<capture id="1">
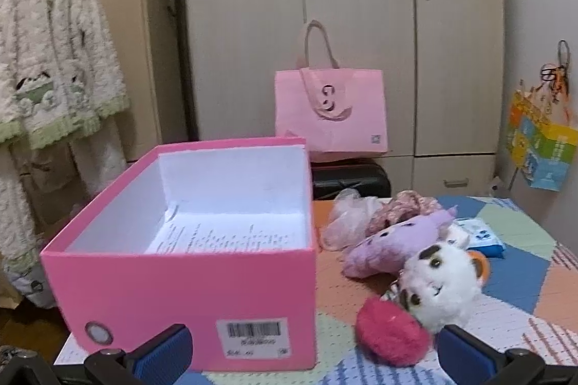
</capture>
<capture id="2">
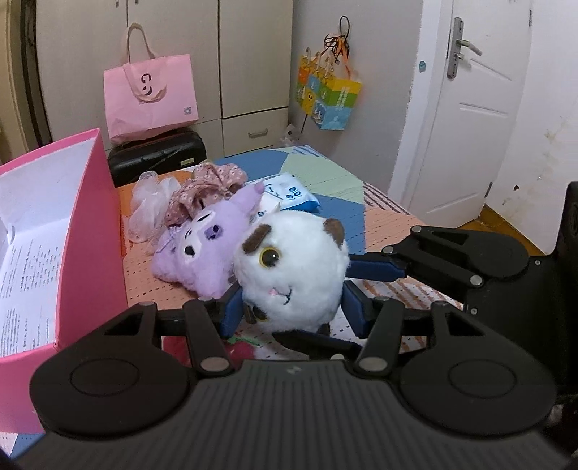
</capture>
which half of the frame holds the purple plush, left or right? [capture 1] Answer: right
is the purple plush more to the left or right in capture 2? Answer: left
